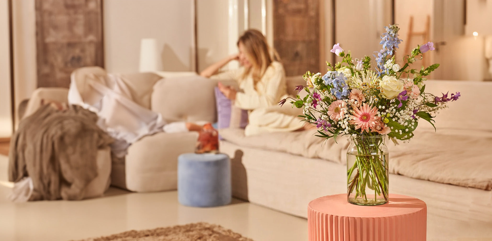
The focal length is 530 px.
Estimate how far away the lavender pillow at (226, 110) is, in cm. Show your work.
Opposite edges: (217, 87), (217, 129)
True size ≈ 30.1 cm
Size in the image = 129 - 87 = 42 px
Distance from the camera = focal length · true size / size in the image = 530 · 30.1 / 42 = 379.8 cm
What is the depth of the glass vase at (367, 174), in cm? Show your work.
Opposite edges: (367, 135), (368, 205)
True size ≈ 22.4 cm
Size in the image = √((368 - 367)² + (205 - 135)²) = 70 px
Distance from the camera = focal length · true size / size in the image = 530 · 22.4 / 70 = 169.6 cm
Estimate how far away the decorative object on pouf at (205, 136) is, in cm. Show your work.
Opposite edges: (206, 123), (206, 153)
True size ≈ 19.6 cm
Size in the image = 153 - 123 = 30 px
Distance from the camera = focal length · true size / size in the image = 530 · 19.6 / 30 = 346.3 cm
